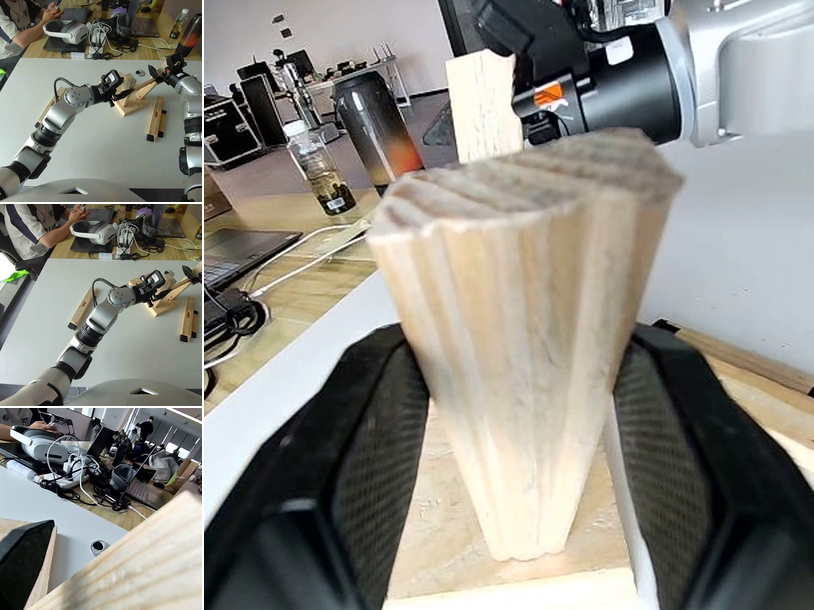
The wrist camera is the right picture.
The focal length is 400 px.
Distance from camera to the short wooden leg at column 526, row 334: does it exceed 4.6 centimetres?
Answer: yes
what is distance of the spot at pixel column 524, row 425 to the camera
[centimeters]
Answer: ~8.9 centimetres
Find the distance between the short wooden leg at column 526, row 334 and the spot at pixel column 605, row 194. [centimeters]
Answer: ~2.7 centimetres
